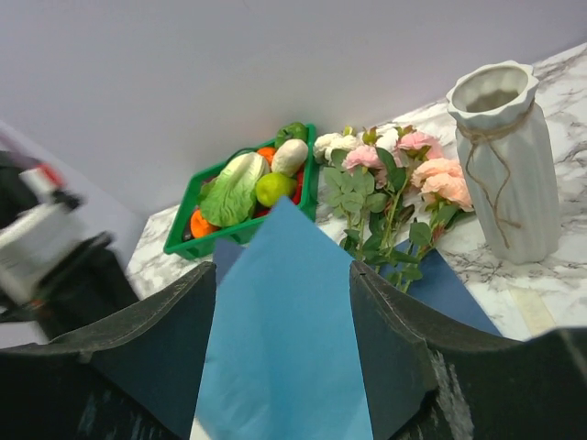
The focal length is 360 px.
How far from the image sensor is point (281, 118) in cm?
78.6

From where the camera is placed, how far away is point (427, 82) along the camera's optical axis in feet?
2.249

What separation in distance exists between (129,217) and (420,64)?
88.3cm

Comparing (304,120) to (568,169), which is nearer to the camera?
(568,169)

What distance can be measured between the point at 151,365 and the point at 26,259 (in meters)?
0.203

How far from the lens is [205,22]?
639 millimetres

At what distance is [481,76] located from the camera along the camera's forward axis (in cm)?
32.8

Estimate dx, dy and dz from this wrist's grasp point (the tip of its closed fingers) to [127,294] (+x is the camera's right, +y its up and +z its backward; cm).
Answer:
(-13.3, -4.0, -14.7)

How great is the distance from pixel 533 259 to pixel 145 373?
472mm

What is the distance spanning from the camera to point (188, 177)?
95.9cm

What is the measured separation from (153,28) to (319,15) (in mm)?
306

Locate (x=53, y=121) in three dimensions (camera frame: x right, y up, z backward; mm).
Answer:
(-576, 239, -846)

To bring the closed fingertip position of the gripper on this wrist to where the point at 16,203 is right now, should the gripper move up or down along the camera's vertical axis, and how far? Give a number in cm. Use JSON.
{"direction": "up", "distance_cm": 3.4}

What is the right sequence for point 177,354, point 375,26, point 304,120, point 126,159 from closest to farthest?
1. point 177,354
2. point 375,26
3. point 304,120
4. point 126,159

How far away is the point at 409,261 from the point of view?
1.586 ft

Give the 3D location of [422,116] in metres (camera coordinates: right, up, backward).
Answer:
(0.247, 0.206, -0.702)

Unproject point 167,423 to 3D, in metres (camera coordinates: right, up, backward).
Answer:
(-0.033, -0.053, -0.093)

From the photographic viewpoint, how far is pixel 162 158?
913mm

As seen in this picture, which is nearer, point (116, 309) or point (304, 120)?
point (116, 309)

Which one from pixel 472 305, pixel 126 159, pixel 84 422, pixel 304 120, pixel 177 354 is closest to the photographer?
pixel 84 422

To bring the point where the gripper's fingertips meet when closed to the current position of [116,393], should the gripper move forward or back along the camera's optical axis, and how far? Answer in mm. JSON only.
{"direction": "back", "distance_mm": 81}

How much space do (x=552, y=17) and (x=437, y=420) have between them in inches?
29.31

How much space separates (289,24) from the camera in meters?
0.628

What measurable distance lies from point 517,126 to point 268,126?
57.8 centimetres

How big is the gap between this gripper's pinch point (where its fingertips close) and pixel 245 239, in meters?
0.601

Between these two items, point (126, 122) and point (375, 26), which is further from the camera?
point (126, 122)

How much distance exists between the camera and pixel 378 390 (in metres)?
0.097
